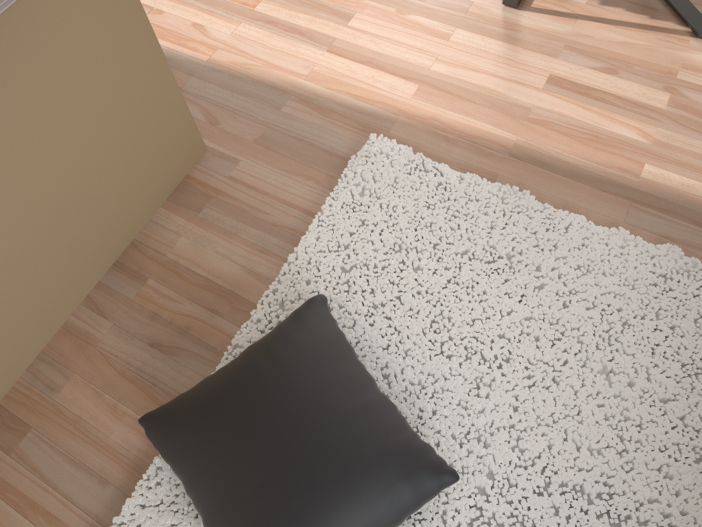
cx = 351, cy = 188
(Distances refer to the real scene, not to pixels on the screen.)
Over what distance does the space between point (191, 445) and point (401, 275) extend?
2.43 feet

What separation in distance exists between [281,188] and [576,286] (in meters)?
0.99

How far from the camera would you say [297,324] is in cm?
160

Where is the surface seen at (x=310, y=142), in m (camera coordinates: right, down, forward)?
(-0.15, -0.17, 2.17)

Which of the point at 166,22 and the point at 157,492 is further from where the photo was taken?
the point at 166,22

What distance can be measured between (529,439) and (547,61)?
139 centimetres

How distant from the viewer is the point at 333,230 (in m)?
1.93

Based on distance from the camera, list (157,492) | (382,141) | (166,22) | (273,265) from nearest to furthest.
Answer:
(157,492) < (273,265) < (382,141) < (166,22)

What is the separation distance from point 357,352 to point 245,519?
0.51m

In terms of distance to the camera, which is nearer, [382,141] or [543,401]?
[543,401]

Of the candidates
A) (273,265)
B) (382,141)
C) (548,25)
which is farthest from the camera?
(548,25)

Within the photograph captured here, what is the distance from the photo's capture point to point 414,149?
2.12 metres

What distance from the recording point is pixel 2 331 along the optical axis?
1.64m

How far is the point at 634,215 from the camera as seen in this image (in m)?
1.91

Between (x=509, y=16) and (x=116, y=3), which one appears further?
(x=509, y=16)

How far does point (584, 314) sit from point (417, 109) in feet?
3.03

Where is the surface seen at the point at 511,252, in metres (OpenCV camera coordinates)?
(0.49, 0.19, 1.83)

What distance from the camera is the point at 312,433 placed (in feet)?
4.64

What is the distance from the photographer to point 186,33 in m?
2.54

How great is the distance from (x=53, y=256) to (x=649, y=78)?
2.09 meters

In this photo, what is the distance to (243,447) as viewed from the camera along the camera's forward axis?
1422 mm

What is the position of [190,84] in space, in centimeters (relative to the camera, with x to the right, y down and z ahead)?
(-63, -41, 237)

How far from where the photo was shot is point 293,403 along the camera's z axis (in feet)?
4.77
